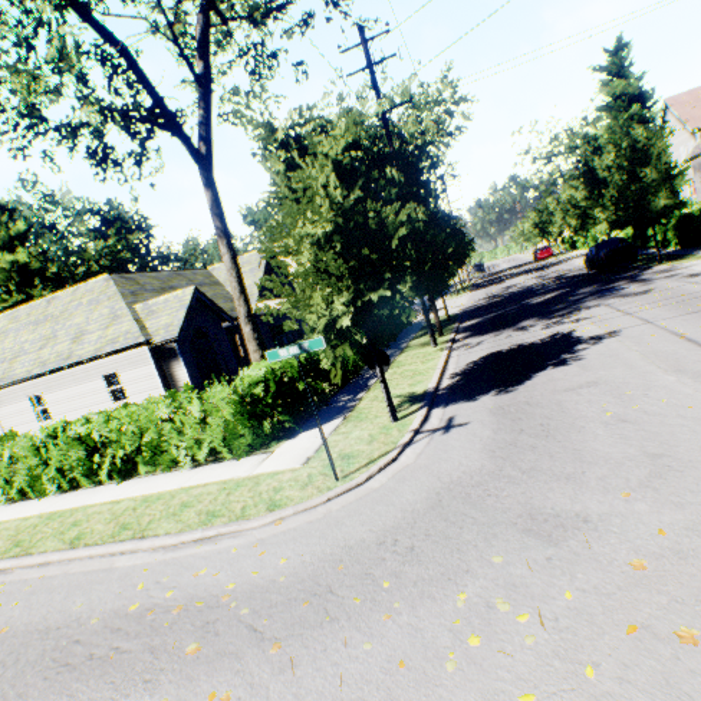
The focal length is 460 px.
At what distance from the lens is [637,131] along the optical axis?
19928 mm

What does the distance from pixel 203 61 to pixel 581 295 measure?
1666cm

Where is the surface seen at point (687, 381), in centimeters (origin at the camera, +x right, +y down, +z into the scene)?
(543, 51, 718)

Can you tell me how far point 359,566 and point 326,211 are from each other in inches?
223

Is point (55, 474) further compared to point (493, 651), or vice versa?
point (55, 474)

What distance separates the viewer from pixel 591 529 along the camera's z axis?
4344mm

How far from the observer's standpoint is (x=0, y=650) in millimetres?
5548

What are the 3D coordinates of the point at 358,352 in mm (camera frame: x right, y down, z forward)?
(311, 120, 16673)

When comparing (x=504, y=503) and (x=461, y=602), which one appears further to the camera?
(x=504, y=503)

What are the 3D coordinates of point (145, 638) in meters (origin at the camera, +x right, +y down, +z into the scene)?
(-2.19, 3.10, 4.86)

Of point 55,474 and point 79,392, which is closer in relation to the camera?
point 55,474

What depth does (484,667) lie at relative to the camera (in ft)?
10.5

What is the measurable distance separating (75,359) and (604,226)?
3025cm

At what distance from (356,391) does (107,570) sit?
7942 mm

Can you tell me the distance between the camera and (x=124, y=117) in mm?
16272

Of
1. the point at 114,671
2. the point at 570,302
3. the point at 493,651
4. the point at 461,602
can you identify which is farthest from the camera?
the point at 570,302

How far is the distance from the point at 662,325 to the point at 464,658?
34.5 ft

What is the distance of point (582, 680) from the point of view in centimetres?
288

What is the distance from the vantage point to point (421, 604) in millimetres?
4053

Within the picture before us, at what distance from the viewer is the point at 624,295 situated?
16.4 m

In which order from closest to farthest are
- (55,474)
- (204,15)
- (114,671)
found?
1. (114,671)
2. (55,474)
3. (204,15)

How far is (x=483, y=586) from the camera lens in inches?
158

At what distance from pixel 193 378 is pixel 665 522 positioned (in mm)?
20877
